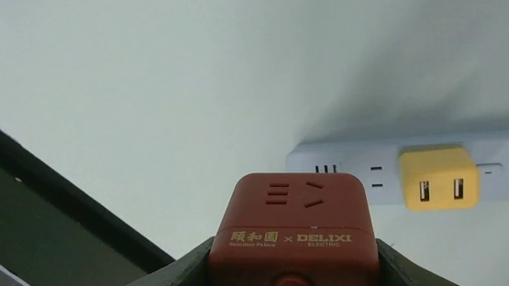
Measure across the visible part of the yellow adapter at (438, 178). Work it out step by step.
Actual span: about 4.1 cm
Opposite edges: (401, 180), (479, 176)
Span in pixels = sqrt((479 - 401)^2 + (180 - 176)^2) = 78 px
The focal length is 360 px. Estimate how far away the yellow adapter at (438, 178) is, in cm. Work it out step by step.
Distance from the camera = focal length * actual span / span in pixels = 360 * 4.1 / 78 = 18.9 cm
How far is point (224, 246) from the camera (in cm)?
11.4
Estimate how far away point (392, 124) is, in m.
0.252
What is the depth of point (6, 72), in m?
0.306
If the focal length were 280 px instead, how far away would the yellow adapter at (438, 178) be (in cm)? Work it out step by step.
Distance from the camera = focal length * actual span / span in pixels = 280 * 4.1 / 78 = 14.7 cm
